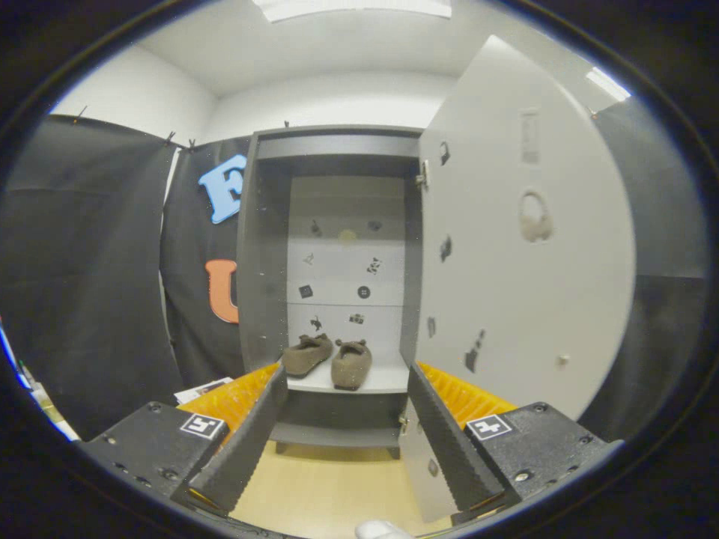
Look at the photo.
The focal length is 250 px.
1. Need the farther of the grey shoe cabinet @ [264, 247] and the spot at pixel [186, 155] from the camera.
the spot at pixel [186, 155]
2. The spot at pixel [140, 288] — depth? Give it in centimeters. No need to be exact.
69 cm
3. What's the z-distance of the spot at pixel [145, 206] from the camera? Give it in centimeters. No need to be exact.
72 cm
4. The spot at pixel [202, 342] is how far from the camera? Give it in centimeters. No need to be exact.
81 cm
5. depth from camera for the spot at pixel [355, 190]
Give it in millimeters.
720 mm
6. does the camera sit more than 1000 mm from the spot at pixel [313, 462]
no
